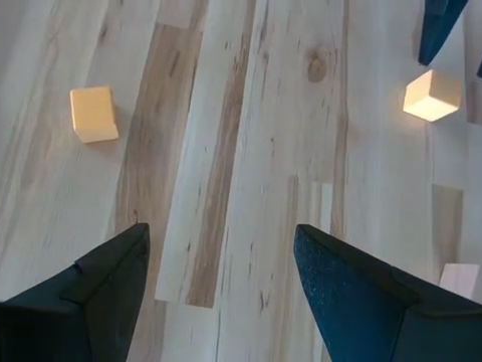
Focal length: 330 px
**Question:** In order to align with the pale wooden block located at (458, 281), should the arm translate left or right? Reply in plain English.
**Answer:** Horizontally, the pale wooden block located at (458, 281) is offset from the gripper to the right.

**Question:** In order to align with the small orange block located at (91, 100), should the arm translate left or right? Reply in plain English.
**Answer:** Horizontally, the small orange block located at (91, 100) is offset from the gripper to the left.

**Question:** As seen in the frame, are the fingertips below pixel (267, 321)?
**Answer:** No.

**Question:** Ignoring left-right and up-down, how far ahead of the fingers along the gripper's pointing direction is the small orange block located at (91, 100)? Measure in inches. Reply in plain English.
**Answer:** In the gripper's forward direction, the gap from the tips to the small orange block located at (91, 100) measures 5.5 in.

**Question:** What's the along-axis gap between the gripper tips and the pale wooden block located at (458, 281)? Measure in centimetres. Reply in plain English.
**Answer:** The pale wooden block located at (458, 281) lies ahead of the gripper tips, along the gripper axis, by 11.3 cm.

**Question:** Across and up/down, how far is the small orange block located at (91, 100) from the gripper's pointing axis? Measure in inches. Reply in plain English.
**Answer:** The alignment correction needed for the small orange block located at (91, 100) in the tool frame is 3.4 in left and 1.3 in up.

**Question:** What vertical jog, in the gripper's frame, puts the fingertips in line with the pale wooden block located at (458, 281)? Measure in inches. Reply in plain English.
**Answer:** In the end effector's frame, the vertical correction needed to align with the pale wooden block located at (458, 281) is 3.9 in down.

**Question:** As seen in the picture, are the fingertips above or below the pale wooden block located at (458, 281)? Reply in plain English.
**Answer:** In the picture, the fingertips are above the pale wooden block located at (458, 281).

